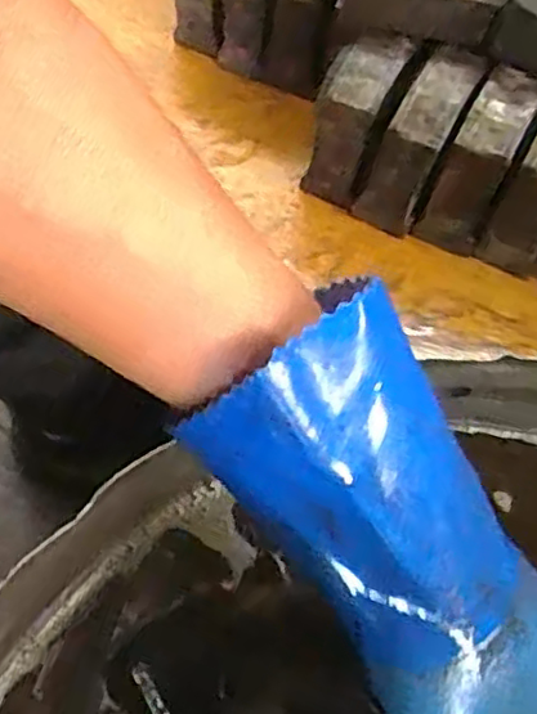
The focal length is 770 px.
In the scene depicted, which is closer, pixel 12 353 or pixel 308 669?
pixel 12 353

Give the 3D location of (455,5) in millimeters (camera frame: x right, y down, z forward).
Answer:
(201, -382, 853)

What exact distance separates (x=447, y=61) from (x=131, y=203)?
745 millimetres

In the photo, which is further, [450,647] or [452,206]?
[452,206]

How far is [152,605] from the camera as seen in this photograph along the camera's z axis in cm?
41.7

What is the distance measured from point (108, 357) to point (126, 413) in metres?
0.131

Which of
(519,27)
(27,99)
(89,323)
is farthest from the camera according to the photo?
(519,27)

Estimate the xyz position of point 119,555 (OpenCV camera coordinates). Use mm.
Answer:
(-83, 110, 427)

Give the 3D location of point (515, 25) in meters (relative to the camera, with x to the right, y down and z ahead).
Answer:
(0.261, -0.355, 0.845)

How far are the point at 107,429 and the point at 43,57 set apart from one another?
0.235 m

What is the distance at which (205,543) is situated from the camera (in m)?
0.436

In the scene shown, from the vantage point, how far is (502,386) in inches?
16.87

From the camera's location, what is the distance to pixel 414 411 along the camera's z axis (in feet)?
0.843

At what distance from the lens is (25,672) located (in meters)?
0.397

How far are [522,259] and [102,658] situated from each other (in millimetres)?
723

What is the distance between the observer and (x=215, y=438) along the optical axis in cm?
25.4

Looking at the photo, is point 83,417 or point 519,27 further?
point 519,27

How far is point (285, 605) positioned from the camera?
42.7cm

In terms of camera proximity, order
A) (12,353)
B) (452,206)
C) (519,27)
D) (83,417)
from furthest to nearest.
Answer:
1. (452,206)
2. (519,27)
3. (83,417)
4. (12,353)

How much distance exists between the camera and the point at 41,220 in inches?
8.89

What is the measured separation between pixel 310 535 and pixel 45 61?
0.170 metres

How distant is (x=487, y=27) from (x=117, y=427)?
0.675 metres

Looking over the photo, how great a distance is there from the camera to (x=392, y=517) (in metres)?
0.247
